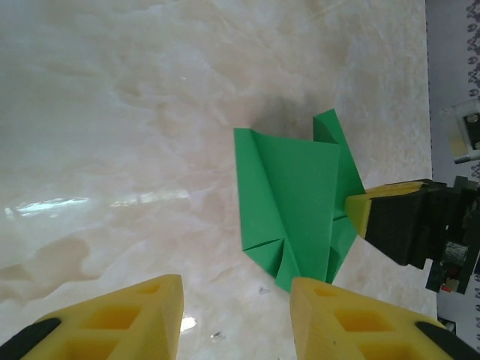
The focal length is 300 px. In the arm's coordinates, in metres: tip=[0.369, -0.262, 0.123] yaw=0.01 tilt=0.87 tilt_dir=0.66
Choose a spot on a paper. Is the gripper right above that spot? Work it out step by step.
Paper: at (295, 183)
Spot straight below the gripper: (113, 244)
Gap right in the picture ≈ 0.127 m
Gap up in the picture ≈ 0.038 m
Picture right, in the arm's axes = (cos(yaw), sin(yaw)) = (cos(0.01), sin(0.01)) = (1.000, 0.010)
Picture up, in the arm's axes = (-sin(yaw), cos(yaw)) = (-0.010, 1.000)
Move = gap right × picture right + gap up × picture up = 0.127 × (1.000, 0.010) + 0.038 × (-0.010, 1.000) = (0.127, 0.039) m
Goal = tip + move = (0.369, -0.262) + (0.127, 0.039) = (0.496, -0.223) m
Distance to move = √(0.127² + 0.039²) = 0.133 m
Lined up (within 0.02 m)? 0.133 ≥ 0.02, so no
